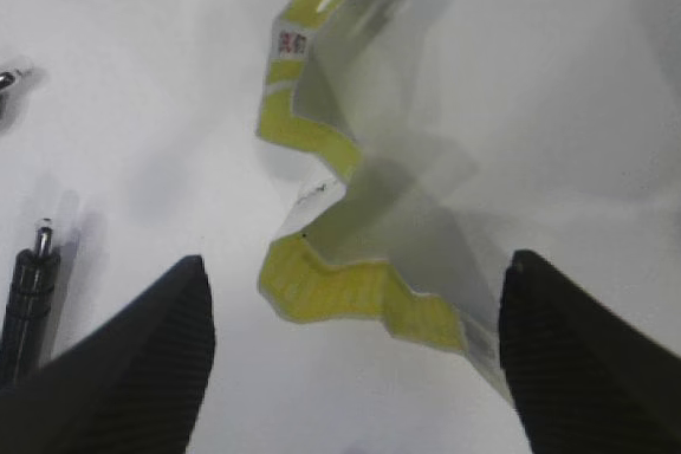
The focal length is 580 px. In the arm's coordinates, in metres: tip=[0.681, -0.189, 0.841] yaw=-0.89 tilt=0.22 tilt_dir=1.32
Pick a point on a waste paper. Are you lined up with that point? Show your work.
Waste paper: at (356, 207)
Spot straight below the gripper: (369, 200)
Offset right in the image ≈ -0.004 m
Offset up in the image ≈ -0.002 m
Image right, in the arm's axes = (cos(yaw), sin(yaw)) = (cos(-0.89), sin(-0.89)) = (0.629, -0.777)
Image up, in the arm's axes = (-sin(yaw), cos(yaw)) = (0.777, 0.629)
Move = offset right × image right + offset up × image up = -0.004 × (0.629, -0.777) + (-0.002) × (0.777, 0.629) = (-0.004, 0.002) m
Target = tip + move = (0.681, -0.189) + (-0.004, 0.002) = (0.677, -0.187) m
Distance to move = √((-0.004)² + 0.002²) = 0.004 m
Lined up (within 0.02 m)? 0.004 < 0.02, so yes
